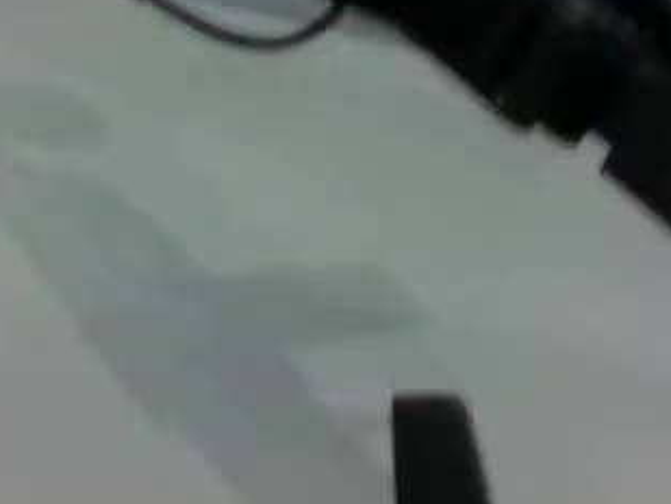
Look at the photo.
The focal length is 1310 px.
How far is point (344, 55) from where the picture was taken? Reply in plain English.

The depth is 76.4 cm.

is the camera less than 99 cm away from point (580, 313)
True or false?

True.

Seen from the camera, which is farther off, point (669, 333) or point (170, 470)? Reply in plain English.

Point (669, 333), it's more distant.

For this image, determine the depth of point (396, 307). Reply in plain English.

About 51.6 cm from the camera.

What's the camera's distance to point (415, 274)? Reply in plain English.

It's roughly 54.6 cm from the lens.

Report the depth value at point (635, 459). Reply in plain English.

I'd estimate 47.4 cm.

